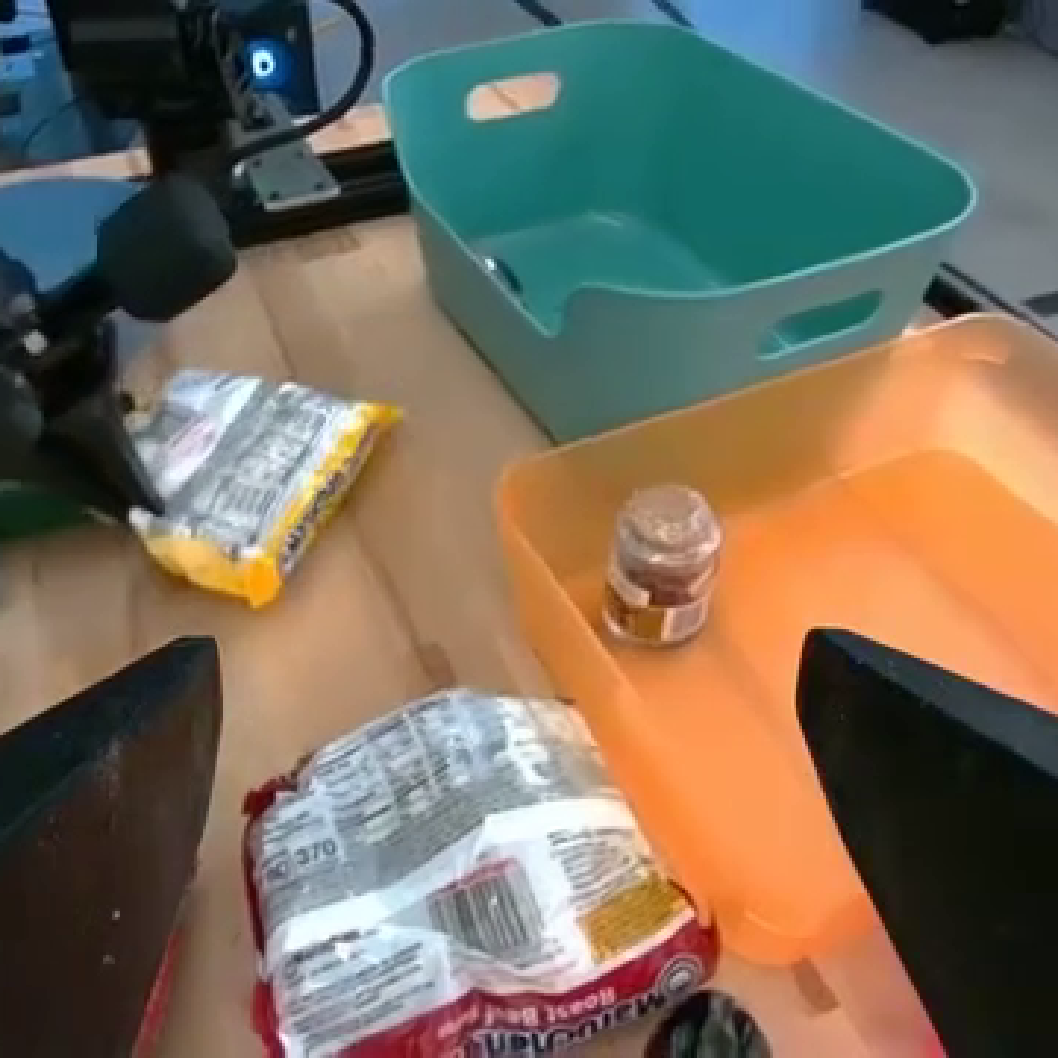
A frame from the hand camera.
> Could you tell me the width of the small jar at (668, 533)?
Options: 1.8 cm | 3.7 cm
3.7 cm
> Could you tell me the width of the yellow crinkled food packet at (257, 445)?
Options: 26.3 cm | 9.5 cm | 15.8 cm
9.5 cm
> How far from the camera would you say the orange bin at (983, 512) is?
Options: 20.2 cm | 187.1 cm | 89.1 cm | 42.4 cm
42.4 cm
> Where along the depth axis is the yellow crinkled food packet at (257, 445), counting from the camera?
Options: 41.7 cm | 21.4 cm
41.7 cm
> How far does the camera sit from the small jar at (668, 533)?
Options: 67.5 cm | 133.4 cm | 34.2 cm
34.2 cm
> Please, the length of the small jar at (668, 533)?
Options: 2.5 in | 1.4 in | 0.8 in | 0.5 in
2.5 in
